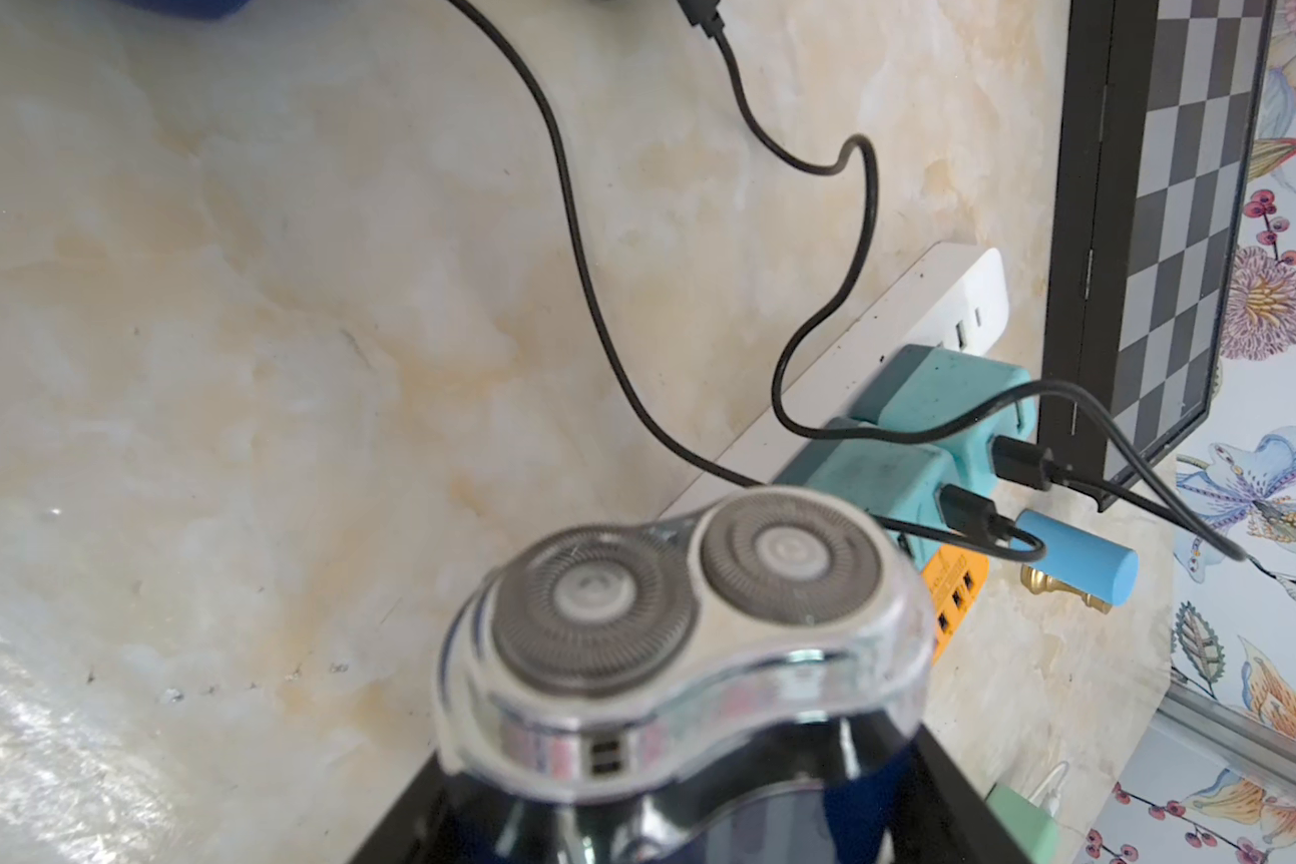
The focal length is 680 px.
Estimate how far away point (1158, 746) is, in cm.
72.0
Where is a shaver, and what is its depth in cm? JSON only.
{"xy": [684, 672], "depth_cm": 6.3}
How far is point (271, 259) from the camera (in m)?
0.143
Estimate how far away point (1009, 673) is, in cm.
43.3
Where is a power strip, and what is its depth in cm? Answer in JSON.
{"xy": [944, 304], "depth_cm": 25.8}
